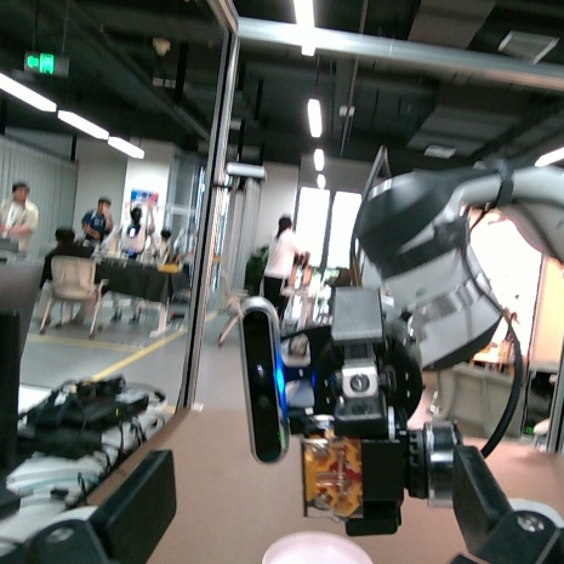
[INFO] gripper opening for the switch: 2.9cm.
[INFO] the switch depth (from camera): 23.1cm.
